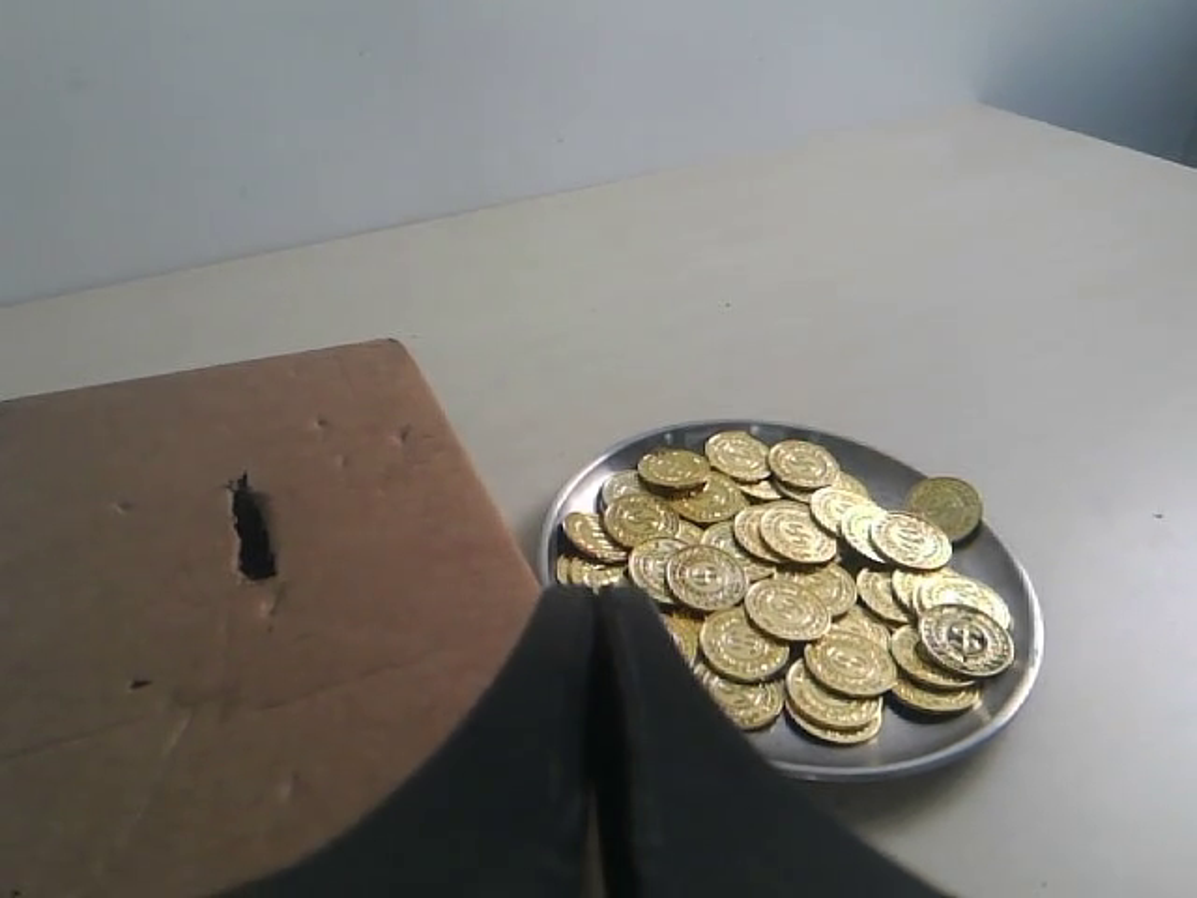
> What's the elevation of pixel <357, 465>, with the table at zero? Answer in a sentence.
It's 11.0 cm up.
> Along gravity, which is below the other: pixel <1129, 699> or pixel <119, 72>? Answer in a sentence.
Pixel <1129, 699> is lower.
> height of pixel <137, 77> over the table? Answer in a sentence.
It's 12.6 cm up.
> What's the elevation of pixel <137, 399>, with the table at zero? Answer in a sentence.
It's 11.1 cm up.
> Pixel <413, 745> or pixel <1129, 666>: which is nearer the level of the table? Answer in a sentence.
Pixel <1129, 666> is lower.
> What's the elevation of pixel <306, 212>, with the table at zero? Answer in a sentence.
Its height is 2.3 cm.
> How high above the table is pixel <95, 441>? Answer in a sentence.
It's 11.1 cm up.
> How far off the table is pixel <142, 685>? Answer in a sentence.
Its height is 11.0 cm.
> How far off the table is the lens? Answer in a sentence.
It's 28.3 cm up.
